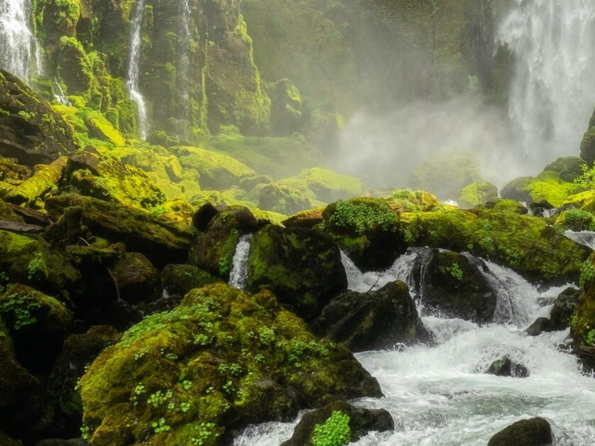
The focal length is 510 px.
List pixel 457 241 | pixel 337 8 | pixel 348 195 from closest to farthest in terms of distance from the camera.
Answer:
pixel 457 241, pixel 348 195, pixel 337 8

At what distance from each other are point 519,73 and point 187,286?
139 ft

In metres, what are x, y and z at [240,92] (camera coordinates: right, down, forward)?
(-5.52, -12.75, 49.77)

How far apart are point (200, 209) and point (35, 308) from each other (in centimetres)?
725

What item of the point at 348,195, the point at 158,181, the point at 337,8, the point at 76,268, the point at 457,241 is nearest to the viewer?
the point at 76,268

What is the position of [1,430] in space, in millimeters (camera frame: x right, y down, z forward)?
(-3752, 2636, 6745)

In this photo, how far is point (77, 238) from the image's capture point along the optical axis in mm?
12092

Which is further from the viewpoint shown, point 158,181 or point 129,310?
point 158,181

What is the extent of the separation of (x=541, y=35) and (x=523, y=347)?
134ft

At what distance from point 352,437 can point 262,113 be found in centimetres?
4762

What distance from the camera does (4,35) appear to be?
34.3 m

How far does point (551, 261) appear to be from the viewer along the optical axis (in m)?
14.0

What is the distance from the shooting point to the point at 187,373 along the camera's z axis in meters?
7.29

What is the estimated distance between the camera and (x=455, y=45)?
52.3m

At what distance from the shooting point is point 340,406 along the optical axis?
6451 millimetres

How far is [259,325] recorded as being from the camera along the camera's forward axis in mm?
8680

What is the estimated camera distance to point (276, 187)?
117 ft

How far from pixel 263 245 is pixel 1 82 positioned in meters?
16.2

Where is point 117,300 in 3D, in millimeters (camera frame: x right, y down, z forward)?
(-3686, 1589, 10744)

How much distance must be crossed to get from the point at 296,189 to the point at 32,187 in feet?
70.9

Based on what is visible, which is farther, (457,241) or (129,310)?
(457,241)

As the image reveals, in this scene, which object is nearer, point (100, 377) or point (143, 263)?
point (100, 377)

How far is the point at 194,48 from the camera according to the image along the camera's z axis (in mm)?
45937
